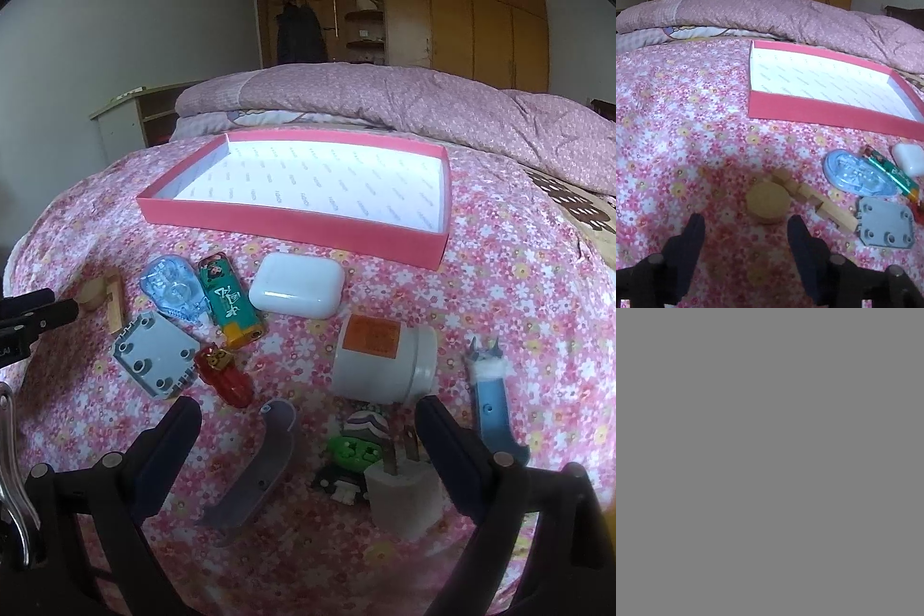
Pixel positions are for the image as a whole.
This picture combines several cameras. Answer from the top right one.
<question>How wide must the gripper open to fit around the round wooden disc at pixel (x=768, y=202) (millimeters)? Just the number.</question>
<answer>33</answer>
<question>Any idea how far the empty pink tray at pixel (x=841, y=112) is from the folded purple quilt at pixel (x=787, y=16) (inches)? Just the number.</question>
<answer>26.5</answer>
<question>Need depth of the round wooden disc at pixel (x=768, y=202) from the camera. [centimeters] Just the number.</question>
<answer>14.4</answer>
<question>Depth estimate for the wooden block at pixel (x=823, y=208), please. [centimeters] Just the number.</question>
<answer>14.4</answer>
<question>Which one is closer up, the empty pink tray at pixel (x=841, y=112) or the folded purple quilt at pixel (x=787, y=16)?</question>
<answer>empty pink tray</answer>
